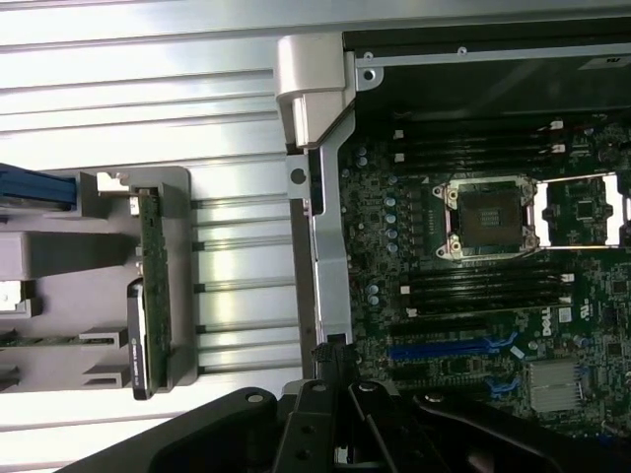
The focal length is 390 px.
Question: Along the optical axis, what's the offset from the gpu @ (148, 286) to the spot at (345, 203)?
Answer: 2.4 inches

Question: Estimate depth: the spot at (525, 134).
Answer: 13.8 inches

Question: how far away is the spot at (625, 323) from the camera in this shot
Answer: 14.2 inches

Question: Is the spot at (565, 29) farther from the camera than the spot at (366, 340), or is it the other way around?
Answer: The spot at (366, 340)

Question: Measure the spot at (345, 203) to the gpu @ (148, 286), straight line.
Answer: 7.0 inches

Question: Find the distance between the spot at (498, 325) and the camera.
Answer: 14.0 inches

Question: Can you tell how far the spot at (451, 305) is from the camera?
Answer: 13.9 inches

